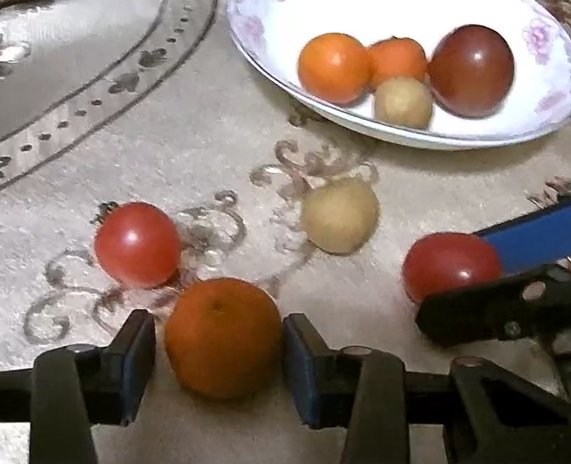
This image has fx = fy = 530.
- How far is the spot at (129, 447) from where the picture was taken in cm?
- The depth is 14.0 cm.
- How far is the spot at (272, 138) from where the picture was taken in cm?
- The depth is 22.6 cm.
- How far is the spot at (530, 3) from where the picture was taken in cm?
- The depth is 25.8 cm.
